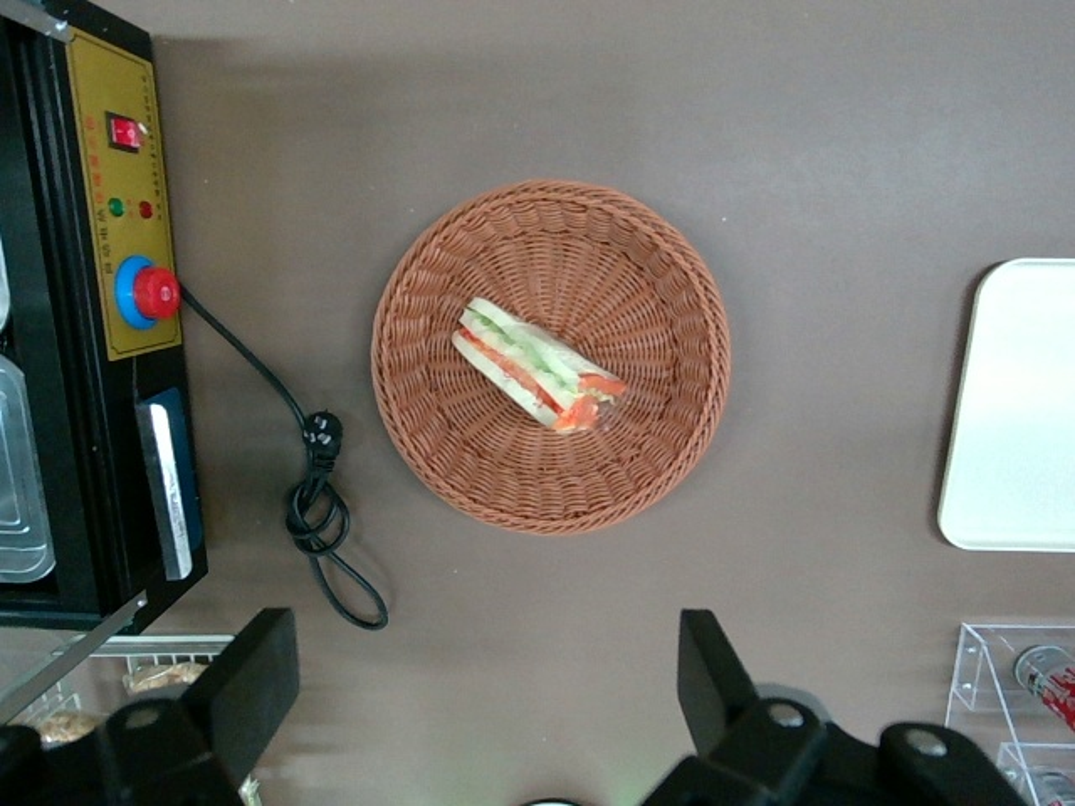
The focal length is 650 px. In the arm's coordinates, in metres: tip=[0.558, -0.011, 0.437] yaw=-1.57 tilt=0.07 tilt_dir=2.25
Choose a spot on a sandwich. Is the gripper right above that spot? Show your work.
Sandwich: at (561, 390)
Spot straight below the gripper: (547, 391)
Error right in the picture ≈ 0.011 m
Error up in the picture ≈ 0.002 m
Picture right, in the arm's axes = (cos(yaw), sin(yaw)) = (cos(-1.57), sin(-1.57)) = (0.001, -1.000)
Picture up, in the arm's axes = (-sin(yaw), cos(yaw)) = (1.000, 0.001)
Move = error right · picture right + error up · picture up = 0.011 · (0.001, -1.000) + 0.002 · (1.000, 0.001) = (0.002, -0.011) m
Goal = tip + move = (0.558, -0.011) + (0.002, -0.011) = (0.560, -0.022) m
Length of the move = √(0.002² + (-0.011)²) = 0.011 m
Lined up (within 0.02 m)? 0.011 < 0.02, so yes
